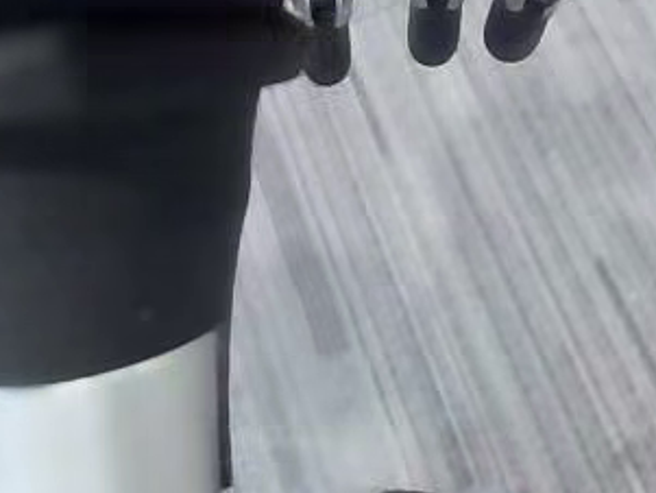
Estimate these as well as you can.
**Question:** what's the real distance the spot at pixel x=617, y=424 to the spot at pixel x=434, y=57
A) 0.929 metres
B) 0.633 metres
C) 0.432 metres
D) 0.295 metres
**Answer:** C

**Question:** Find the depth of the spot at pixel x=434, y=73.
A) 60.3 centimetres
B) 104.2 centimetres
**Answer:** A

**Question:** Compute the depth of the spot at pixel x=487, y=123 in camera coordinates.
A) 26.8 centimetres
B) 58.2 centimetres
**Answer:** B

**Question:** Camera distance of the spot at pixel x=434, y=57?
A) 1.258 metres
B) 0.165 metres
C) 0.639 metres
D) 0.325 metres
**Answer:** B

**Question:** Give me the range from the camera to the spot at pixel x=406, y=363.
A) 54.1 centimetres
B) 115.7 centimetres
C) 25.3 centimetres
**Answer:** A

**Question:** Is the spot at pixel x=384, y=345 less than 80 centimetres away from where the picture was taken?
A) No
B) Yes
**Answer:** B

